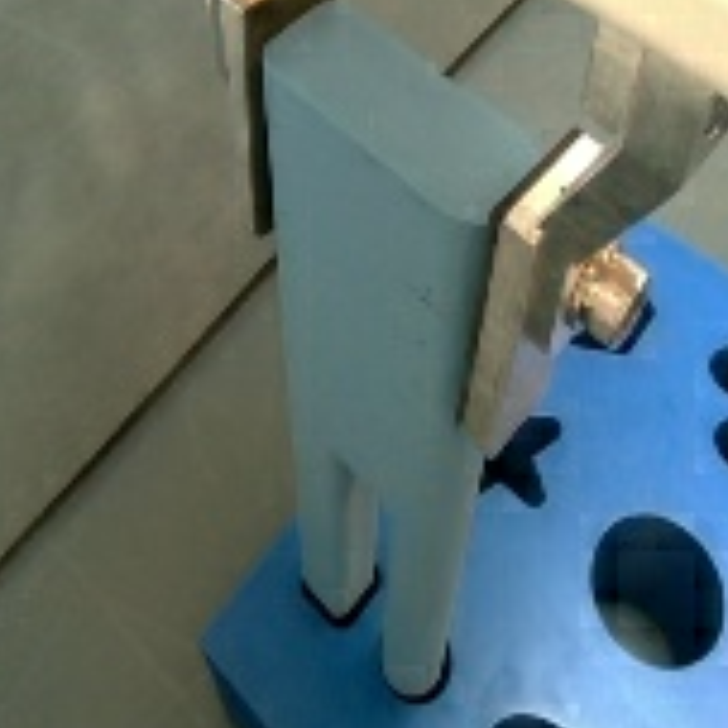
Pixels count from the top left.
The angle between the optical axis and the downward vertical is 42 degrees.
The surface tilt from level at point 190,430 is 0 degrees.
